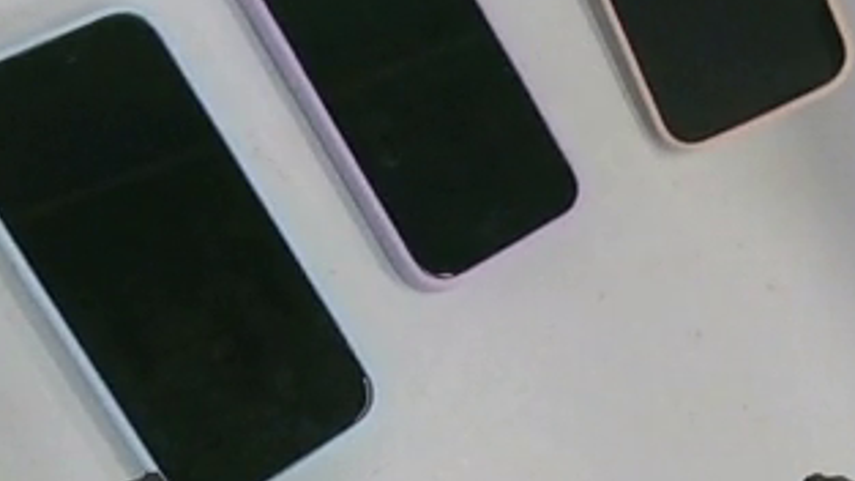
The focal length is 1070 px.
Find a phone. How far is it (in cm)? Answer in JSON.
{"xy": [107, 181], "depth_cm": 31.6}
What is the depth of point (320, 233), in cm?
35.0
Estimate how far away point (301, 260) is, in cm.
34.6
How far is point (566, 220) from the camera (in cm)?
38.6
